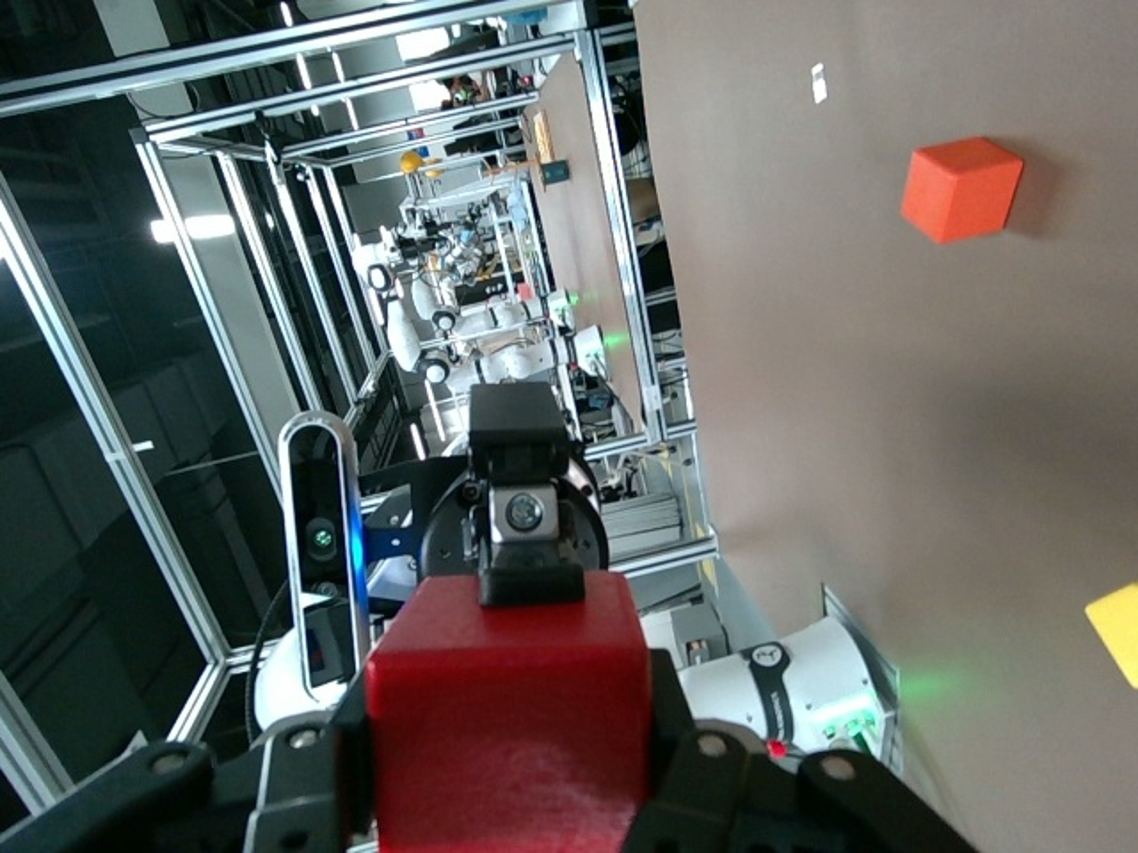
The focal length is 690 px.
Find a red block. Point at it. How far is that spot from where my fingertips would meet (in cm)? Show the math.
Where the fingertips would meet: at (528, 680), depth ≈ 16.4 cm
Red block: at (962, 185), depth ≈ 44.3 cm
Forward = object depth - fingertip depth = 44.3 - 16.4 = 27.9 cm
Right of the fingertips ≈ 26.3 cm
Down from the fingertips ≈ -21.8 cm
Total distance = √(forward² + right² + down²) = √(27.9² + 26.3² + (-21.8)²) = 44.1 cm
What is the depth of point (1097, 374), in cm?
42.6
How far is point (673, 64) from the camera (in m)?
1.108
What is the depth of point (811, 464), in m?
0.932
